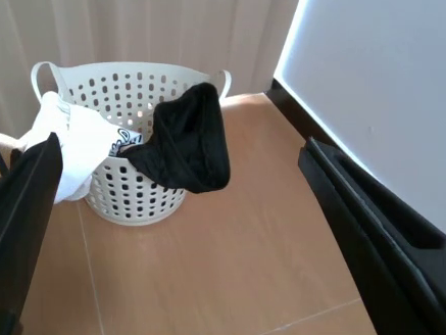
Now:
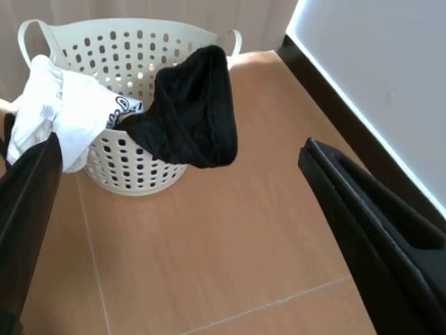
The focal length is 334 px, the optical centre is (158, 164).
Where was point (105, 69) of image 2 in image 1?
[107, 108]
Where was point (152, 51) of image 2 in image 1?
[151, 91]
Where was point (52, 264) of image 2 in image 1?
[52, 292]
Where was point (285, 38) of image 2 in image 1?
[273, 81]
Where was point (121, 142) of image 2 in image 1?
[123, 169]
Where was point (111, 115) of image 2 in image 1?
[114, 145]
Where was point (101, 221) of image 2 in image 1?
[101, 250]
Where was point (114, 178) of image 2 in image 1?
[115, 207]
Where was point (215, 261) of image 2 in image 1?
[213, 290]
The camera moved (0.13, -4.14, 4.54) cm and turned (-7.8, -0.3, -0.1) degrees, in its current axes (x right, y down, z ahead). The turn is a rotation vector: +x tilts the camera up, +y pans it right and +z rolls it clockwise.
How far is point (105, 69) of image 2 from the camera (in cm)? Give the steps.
Same point in image 1: (107, 108)
Lens distortion: small
Corrected for the turn = (107, 108) rotated by (7.8, 0.3, 0.1) degrees = (107, 60)
Parallax in y = 60 - 69 = -9 px, too small to triangulate
Depth by eye ≈ 92.7 cm
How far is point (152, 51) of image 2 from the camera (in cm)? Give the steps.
Same point in image 1: (151, 91)
Lens distortion: small
Corrected for the turn = (151, 91) rotated by (7.8, 0.3, 0.1) degrees = (153, 42)
Parallax in y = 42 - 51 = -9 px, too small to triangulate
Depth by eye ≈ 89.9 cm
